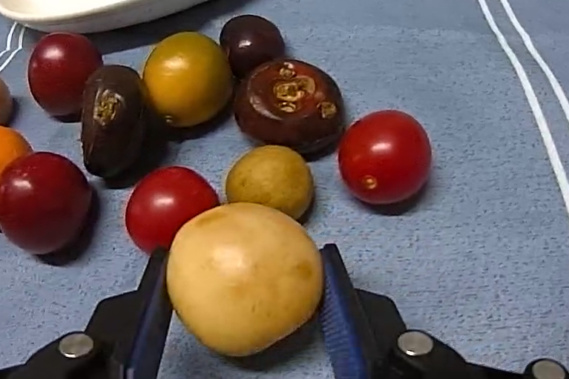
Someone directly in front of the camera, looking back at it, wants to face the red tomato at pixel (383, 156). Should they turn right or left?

Left

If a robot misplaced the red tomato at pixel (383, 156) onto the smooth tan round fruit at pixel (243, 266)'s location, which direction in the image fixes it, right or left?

Right

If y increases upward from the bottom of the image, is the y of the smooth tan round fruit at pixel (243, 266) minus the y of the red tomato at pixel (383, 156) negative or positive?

Negative

